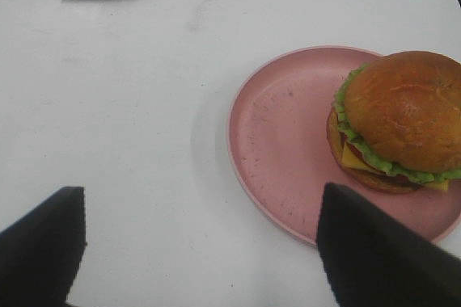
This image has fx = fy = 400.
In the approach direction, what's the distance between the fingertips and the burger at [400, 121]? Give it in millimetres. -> 160 millimetres
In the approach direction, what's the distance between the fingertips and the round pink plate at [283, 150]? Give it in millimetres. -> 239 millimetres
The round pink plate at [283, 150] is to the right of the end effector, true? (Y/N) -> Y
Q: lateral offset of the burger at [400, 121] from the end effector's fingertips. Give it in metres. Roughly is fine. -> right by 0.14 metres
